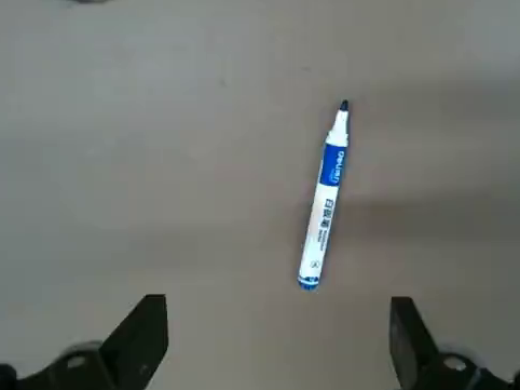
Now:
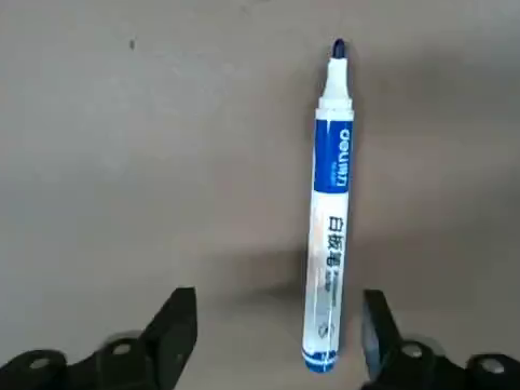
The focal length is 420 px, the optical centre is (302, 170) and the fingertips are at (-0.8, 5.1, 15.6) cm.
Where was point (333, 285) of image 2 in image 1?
[322, 238]
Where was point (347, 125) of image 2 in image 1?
[343, 149]
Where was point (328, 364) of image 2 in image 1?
[313, 284]
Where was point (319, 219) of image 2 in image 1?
[320, 200]
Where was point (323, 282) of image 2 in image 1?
[317, 236]
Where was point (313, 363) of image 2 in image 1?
[303, 282]
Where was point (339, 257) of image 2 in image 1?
[328, 222]
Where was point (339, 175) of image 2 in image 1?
[334, 176]
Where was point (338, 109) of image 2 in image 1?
[339, 139]
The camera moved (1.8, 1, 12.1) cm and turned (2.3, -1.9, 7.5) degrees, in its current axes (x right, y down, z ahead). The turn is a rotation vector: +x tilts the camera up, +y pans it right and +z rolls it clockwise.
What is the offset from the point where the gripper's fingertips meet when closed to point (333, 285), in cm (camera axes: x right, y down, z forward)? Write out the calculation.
Match in image 1: (322, 238)
Lens distortion: small
Corrected for the turn = (322, 238) rotated by (-2.3, 1.9, -7.5) degrees = (346, 251)
Parallax in y = 251 - 285 = -34 px
Pixels from centre = 251 - 170 = 81 px
Depth = (focal length × move down - pixels from centre × move ahead) / parallax = (420 × 1 - 81 × 12.1) / (-34) = (420 - 980.1) / (-34) = -560.1 / (-34) = 16.5 cm
Right of the camera = (x - centre x) × depth / focal length = (333 - 302) × 16.5 / 420 = 1.2 cm
Down from the camera = (y - centre y) × depth / focal length = (285 - 170) × 16.5 / 420 = 4.5 cm
From the fingertips = (right, down, depth) - fingertips = (1.2, 4.5, 16.5) - (-0.8, 5.1, 15.6) = (2.0, -0.6, 0.9) cm
Is that point where the fingertips would close? maybe
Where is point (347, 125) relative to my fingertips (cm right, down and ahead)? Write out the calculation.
Match in image 1: (343, 149)
Lens distortion: small
Corrected for the turn = (343, 149) rotated by (-2.3, 1.9, -7.5) degrees = (355, 160)
Parallax in y = 160 - 125 = 35 px
Pixels from centre = 160 - 170 = -10 px
Depth = (focal length × move down - pixels from centre × move ahead) / parallax = (420 × 1 - (-10) × 12.1) / 35 = (420 - (-121)) / 35 = 541 / 35 = 15.5 cm
Right of the camera = (x - centre x) × depth / focal length = (347 - 302) × 15.5 / 420 = 1.7 cm
Down from the camera = (y - centre y) × depth / focal length = (125 - 170) × 15.5 / 420 = -1.7 cm
From the fingertips = (right, down, depth) - fingertips = (1.7, -1.7, 15.5) - (-0.8, 5.1, 15.6) = (2.5, -6.8, -0.1) cm
Is that point where the fingertips would close? no
